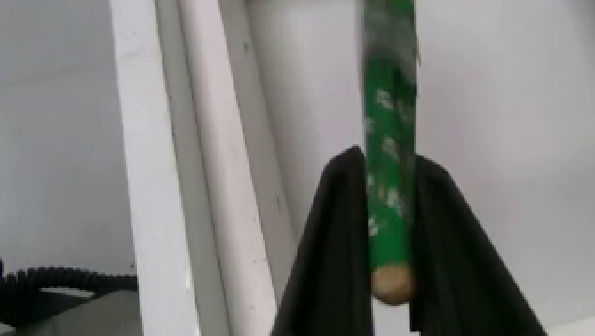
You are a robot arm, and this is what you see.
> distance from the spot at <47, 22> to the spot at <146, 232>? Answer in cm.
87.6cm.
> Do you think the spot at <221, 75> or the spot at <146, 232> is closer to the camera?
The spot at <146, 232>.
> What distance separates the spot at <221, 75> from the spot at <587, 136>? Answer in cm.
23.6cm.
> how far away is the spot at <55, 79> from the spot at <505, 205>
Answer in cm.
76.8cm.
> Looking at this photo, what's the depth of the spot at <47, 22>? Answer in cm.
95.4cm.
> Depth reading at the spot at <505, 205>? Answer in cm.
34.1cm.
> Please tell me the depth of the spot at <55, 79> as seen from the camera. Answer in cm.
90.9cm.
